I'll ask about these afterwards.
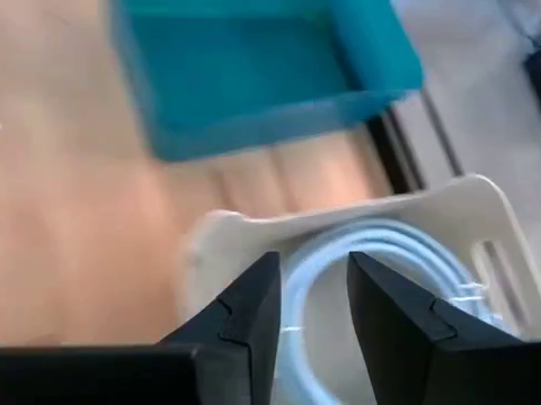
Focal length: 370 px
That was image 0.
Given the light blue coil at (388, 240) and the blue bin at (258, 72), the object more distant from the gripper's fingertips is the blue bin.
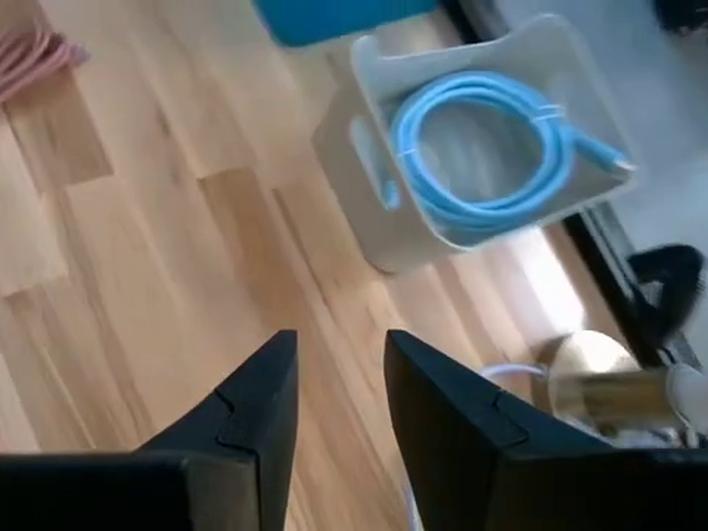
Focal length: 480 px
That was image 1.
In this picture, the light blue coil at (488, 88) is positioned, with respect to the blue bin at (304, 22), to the right.
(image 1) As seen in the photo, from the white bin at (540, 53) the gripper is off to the left.
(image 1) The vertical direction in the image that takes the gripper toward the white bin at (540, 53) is up.
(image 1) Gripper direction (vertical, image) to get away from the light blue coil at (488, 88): down.
